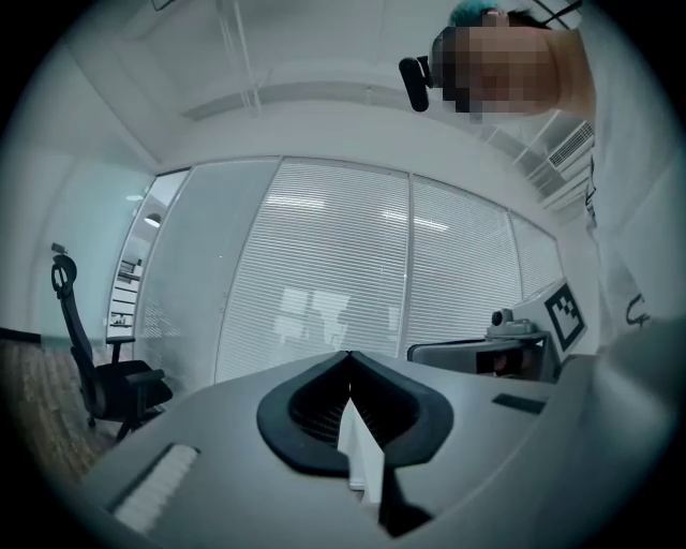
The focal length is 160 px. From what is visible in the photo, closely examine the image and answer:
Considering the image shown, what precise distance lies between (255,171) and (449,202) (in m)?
1.661

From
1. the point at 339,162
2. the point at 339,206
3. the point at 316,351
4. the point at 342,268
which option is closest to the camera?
the point at 316,351

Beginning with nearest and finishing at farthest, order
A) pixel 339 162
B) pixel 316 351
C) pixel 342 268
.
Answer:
1. pixel 316 351
2. pixel 342 268
3. pixel 339 162

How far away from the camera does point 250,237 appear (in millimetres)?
1019

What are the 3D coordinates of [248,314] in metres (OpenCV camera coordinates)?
(-0.592, 0.255, 0.898)

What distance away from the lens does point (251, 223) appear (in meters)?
1.042

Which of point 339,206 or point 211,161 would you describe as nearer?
point 339,206

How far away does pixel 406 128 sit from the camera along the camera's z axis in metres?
1.323

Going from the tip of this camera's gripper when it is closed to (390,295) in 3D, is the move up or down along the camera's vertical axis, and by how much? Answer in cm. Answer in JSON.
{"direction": "down", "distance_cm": 7.8}

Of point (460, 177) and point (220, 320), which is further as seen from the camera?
point (460, 177)

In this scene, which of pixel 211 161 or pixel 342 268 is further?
pixel 211 161

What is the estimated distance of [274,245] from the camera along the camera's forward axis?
1.009m

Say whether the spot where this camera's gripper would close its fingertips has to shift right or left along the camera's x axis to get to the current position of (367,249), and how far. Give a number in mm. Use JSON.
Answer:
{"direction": "right", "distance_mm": 139}

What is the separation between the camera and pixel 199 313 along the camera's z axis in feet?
2.880

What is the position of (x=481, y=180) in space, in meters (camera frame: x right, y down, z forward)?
(1.365, -0.924, 1.178)

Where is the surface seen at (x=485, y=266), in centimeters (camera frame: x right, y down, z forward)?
(107.1, -5.5, 99.8)

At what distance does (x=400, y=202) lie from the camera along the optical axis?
110.6cm

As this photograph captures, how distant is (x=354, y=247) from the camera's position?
1.013m

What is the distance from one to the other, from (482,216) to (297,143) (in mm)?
1776

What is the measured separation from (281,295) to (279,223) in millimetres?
497

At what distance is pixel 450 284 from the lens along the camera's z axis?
3.140 feet

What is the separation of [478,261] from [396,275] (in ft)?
2.283

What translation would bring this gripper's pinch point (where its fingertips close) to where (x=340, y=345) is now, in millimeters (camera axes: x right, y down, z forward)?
(-29, 355, 757)

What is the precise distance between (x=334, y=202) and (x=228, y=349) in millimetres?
1217

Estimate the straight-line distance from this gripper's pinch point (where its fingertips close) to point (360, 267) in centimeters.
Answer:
88.2

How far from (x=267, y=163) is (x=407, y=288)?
1.530 metres

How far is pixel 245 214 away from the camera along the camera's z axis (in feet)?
3.477
